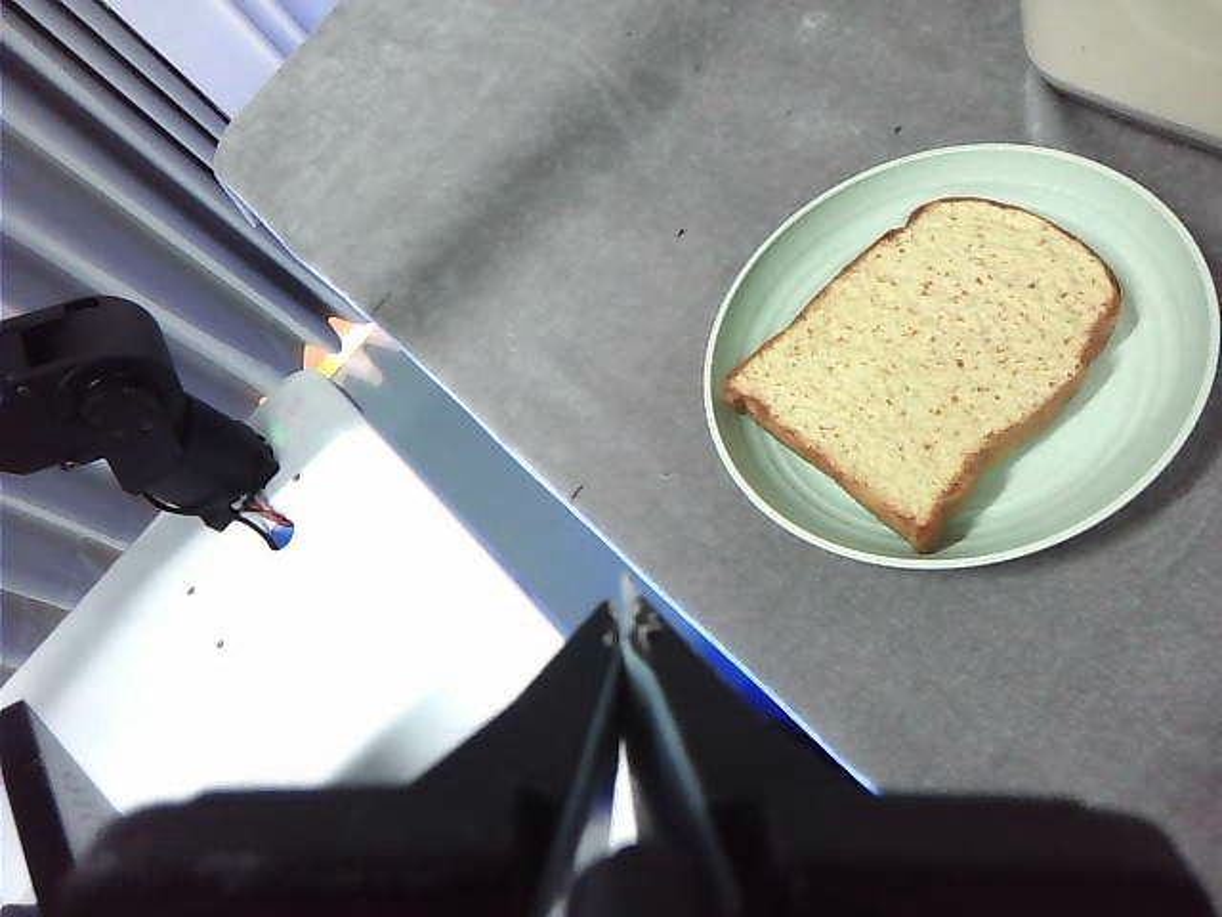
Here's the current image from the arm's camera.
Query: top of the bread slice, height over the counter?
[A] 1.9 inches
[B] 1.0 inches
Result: B
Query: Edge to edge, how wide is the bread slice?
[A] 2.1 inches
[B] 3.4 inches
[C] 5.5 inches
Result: C
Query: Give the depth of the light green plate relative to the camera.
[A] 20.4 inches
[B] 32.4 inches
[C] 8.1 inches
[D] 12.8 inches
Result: D
